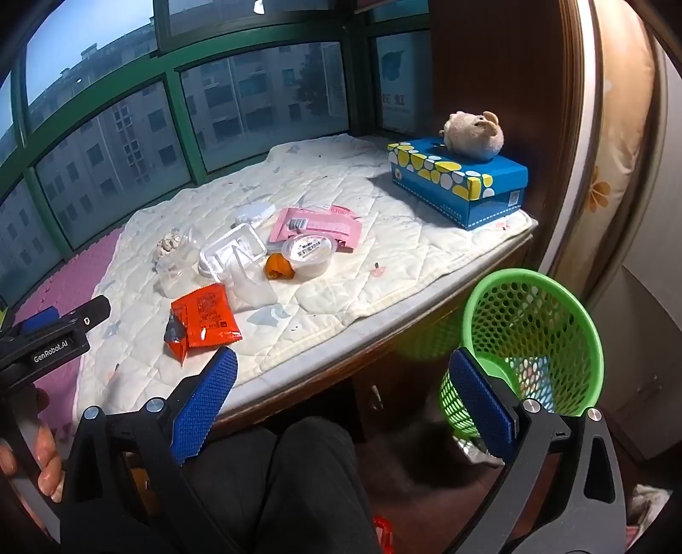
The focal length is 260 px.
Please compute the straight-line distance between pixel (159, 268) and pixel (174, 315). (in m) 0.15 m
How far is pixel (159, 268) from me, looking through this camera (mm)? 368 mm
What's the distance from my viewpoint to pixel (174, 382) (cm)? 23 cm
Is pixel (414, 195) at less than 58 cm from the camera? yep
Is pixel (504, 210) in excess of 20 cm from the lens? yep
